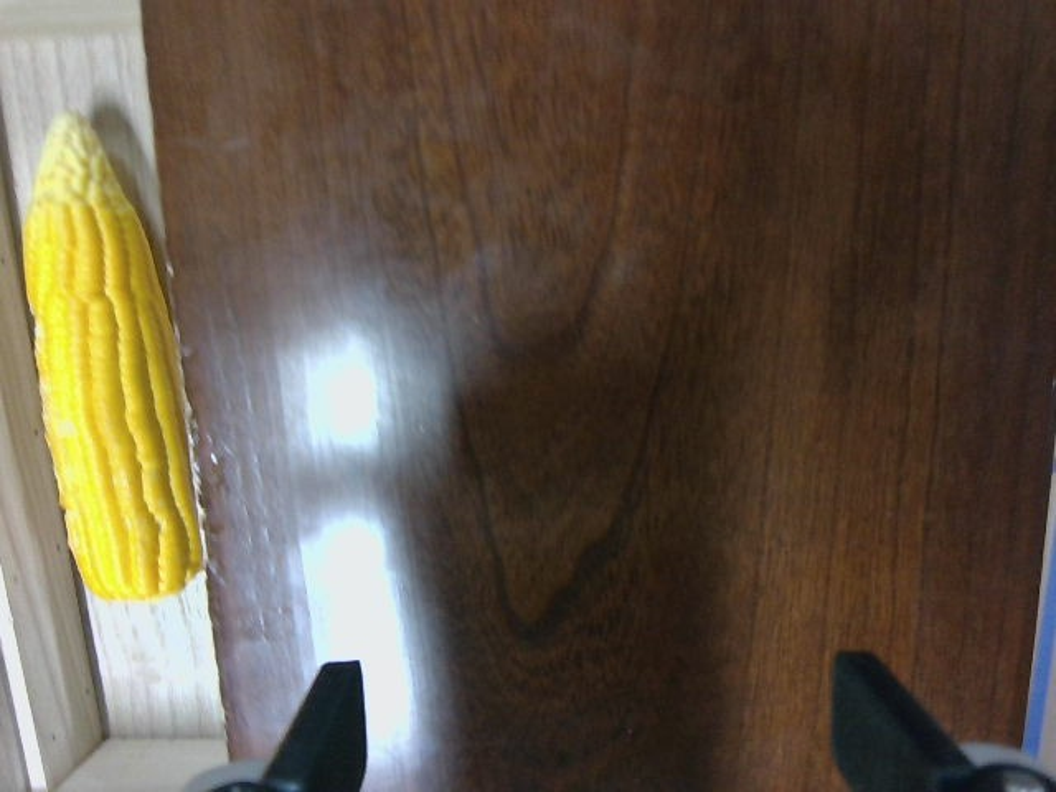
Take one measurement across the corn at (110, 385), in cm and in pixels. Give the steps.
Physical size ≈ 17.6 cm
Edge pixels: (74, 116), (139, 597)
Apparent size = √((139 - 74)² + (597 - 116)²) = 485 px
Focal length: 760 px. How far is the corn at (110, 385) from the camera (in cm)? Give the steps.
Distance from the camera = focal length · physical size / apparent size = 760 · 17.6 / 485 = 27.6 cm
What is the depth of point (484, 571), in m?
0.234
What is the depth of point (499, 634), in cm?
23.9
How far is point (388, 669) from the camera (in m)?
0.241
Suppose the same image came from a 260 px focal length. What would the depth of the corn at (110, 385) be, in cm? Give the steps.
Distance from the camera = focal length · physical size / apparent size = 260 · 17.6 / 485 = 9.4 cm
